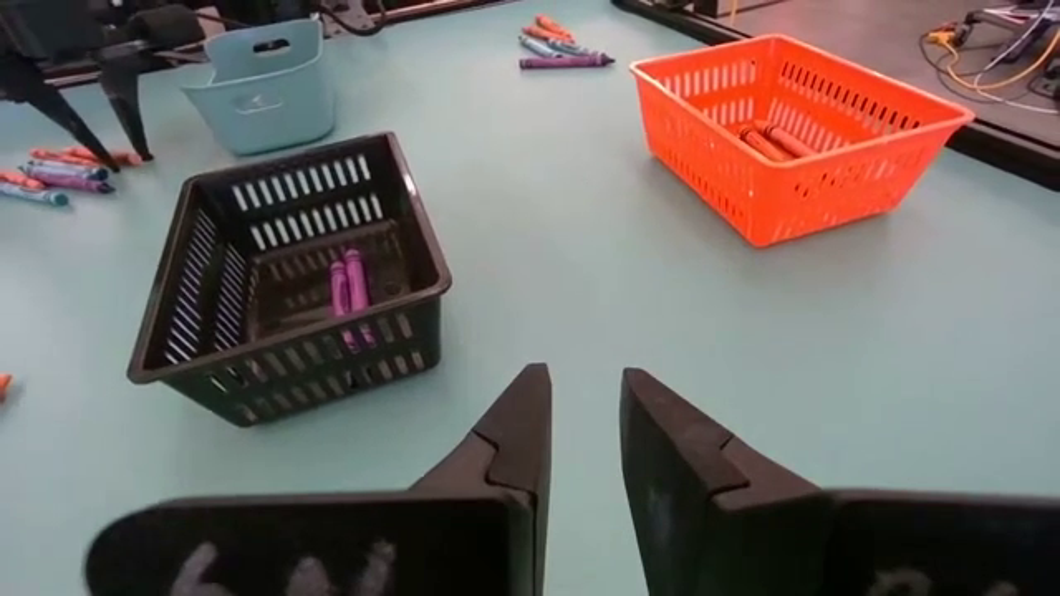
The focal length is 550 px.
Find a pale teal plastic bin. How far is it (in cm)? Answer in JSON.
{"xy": [262, 101], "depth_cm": 39.8}
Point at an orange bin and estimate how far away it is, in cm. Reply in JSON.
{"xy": [741, 90], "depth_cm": 36.6}
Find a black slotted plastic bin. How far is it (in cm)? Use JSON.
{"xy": [216, 295], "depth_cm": 25.3}
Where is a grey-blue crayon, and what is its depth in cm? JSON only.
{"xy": [532, 43], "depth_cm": 54.7}
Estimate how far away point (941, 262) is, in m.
0.262
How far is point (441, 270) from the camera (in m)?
0.202
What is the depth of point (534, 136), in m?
0.404
